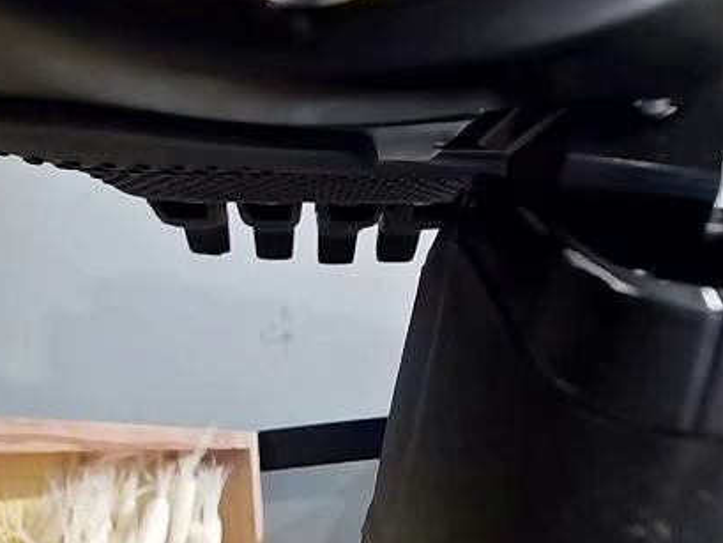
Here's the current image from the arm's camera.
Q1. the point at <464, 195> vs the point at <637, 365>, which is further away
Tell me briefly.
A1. Farther: the point at <464, 195>

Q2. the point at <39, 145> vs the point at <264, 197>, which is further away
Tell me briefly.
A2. Farther: the point at <264, 197>

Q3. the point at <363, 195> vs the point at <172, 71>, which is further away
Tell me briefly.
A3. Farther: the point at <363, 195>

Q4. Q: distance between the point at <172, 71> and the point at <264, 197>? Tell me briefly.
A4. Looks like 3.6 cm.

